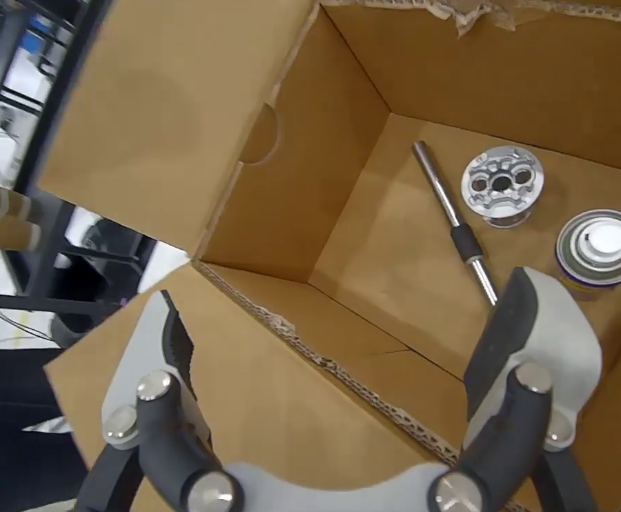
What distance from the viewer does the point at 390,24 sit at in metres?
0.230

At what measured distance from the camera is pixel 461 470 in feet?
0.198

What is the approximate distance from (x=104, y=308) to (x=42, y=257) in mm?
181

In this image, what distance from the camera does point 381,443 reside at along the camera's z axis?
0.158 metres

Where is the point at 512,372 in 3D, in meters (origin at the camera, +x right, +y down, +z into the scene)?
(0.047, 0.028, 0.073)

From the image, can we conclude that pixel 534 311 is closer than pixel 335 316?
Yes

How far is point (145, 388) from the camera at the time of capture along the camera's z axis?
0.083 metres

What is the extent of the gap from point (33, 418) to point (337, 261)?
736 mm

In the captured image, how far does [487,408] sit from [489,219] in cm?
21.0

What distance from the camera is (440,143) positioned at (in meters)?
0.326

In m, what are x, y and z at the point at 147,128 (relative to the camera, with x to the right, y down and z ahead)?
(-0.118, -0.090, 0.252)

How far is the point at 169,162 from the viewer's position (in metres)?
0.260

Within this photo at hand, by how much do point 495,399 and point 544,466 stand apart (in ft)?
0.066

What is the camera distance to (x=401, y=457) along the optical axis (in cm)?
15.2

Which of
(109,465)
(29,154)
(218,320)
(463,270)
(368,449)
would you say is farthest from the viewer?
(29,154)

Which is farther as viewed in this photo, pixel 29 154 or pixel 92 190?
pixel 29 154

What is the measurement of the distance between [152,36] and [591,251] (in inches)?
12.07

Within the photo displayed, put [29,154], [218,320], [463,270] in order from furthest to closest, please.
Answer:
[29,154]
[463,270]
[218,320]

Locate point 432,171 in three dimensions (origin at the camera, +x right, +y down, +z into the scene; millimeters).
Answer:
(116, -78, 311)

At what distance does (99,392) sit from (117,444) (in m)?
0.156

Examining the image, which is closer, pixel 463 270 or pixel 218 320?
pixel 218 320

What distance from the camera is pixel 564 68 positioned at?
0.583 feet

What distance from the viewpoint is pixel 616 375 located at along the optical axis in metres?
0.201
